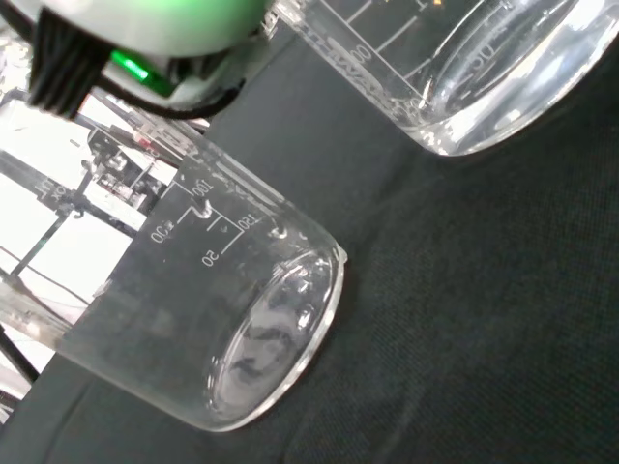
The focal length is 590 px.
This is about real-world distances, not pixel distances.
Checking: how far is the spot at pixel x=531, y=163 from the spot at pixel x=132, y=348? Answer: 4 inches
Is the spot at pixel x=531, y=163 nearer to the point the photo was taken from than the spot at pixel x=345, y=156? (yes/no) Answer: yes
Seen from the camera, which is farther off, the spot at pixel x=116, y=439 or the spot at pixel x=414, y=267? Answer: the spot at pixel x=116, y=439
Estimate how far from the lens the spot at pixel x=28, y=224 is. Answer: 5 inches
